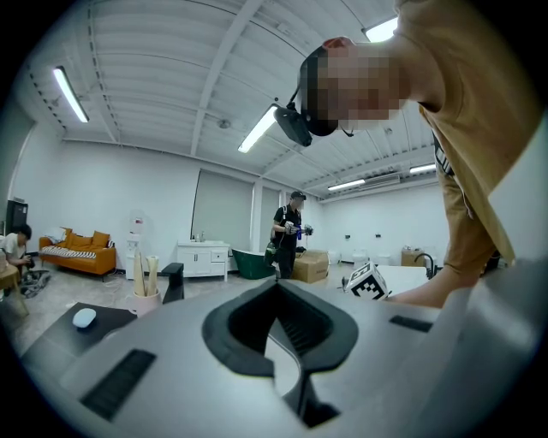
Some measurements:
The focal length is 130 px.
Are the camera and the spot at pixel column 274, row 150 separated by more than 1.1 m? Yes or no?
Yes
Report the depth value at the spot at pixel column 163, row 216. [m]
About 2.18 m
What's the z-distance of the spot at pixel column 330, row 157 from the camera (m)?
About 2.77 m
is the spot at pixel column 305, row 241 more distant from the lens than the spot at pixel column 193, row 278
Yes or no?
Yes
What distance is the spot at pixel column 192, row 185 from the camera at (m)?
About 2.62 m
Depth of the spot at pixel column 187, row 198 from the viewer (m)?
About 2.54 m
